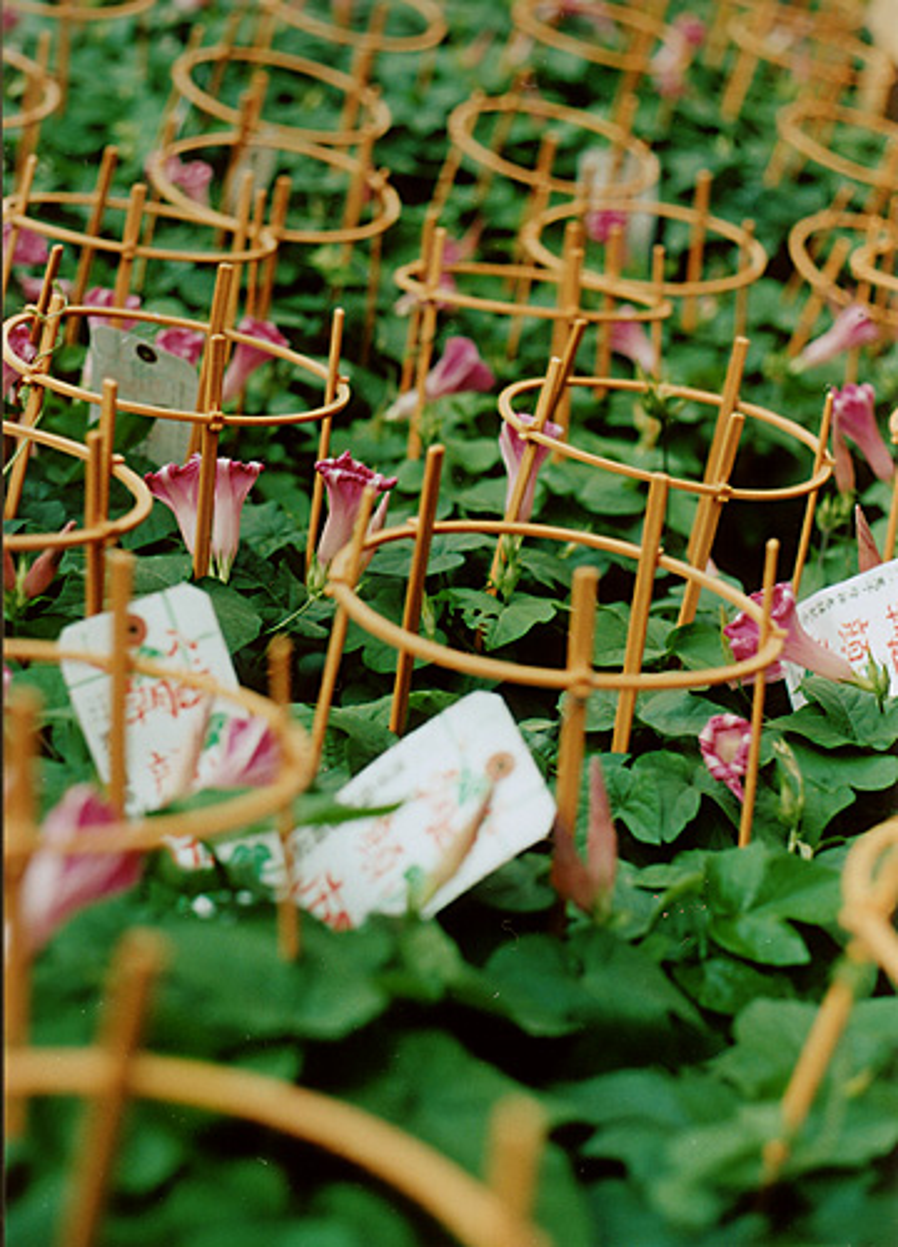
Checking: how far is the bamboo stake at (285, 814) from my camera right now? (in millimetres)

842

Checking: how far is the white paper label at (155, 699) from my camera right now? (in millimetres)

925

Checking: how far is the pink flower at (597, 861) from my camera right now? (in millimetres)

919

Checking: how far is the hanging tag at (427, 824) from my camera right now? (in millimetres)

915

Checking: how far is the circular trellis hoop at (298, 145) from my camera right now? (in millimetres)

1695

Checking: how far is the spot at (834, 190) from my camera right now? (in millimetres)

2242

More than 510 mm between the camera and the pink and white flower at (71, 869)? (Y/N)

Y

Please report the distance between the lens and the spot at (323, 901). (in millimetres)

908

